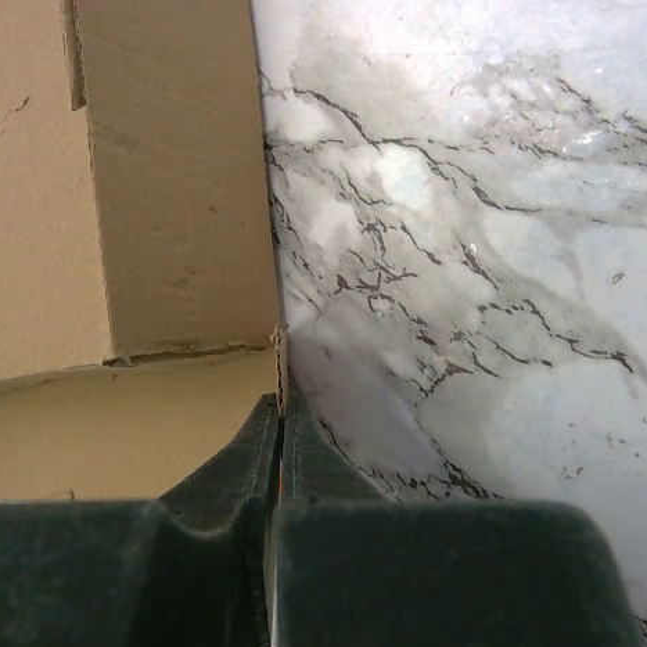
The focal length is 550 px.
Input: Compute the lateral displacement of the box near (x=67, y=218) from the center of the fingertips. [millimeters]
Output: 54 millimetres left
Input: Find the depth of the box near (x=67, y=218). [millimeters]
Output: 133 millimetres
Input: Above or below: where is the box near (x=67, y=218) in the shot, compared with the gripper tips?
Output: above
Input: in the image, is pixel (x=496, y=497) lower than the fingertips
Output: yes
